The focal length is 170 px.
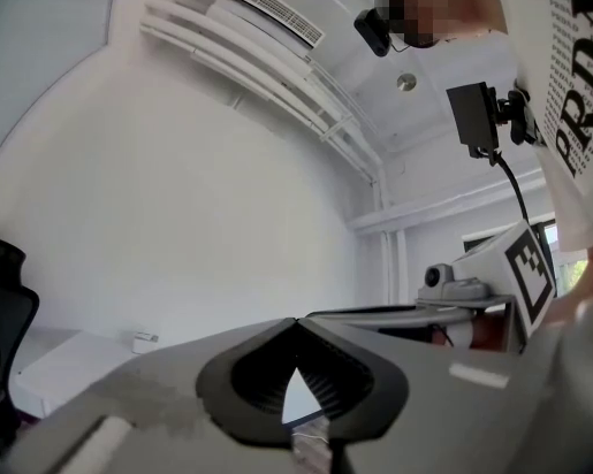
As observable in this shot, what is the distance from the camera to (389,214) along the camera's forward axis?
63.44 inches

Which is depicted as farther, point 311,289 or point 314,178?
point 314,178

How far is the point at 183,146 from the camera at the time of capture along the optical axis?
965 millimetres

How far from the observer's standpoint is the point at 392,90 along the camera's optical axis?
1412 millimetres

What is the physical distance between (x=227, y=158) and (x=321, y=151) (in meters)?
1.217

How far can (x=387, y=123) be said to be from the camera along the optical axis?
1.795 metres

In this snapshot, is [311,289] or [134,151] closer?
[134,151]

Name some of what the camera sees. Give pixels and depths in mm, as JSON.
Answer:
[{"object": "tissue box", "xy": [146, 337], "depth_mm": 673}]

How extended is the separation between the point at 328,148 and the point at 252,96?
110.5 cm

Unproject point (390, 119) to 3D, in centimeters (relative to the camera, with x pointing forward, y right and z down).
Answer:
(172.9, 117.9, -143.6)

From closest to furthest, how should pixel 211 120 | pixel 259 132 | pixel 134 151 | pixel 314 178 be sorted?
pixel 134 151
pixel 211 120
pixel 259 132
pixel 314 178

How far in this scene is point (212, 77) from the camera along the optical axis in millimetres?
1158

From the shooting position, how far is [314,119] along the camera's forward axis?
55.84 inches

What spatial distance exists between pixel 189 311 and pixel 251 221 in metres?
0.706

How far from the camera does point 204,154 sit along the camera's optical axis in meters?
1.053

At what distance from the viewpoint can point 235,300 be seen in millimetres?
1037

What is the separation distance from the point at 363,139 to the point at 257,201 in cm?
126.9

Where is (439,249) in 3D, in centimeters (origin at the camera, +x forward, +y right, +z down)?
(149.5, 145.0, 13.9)
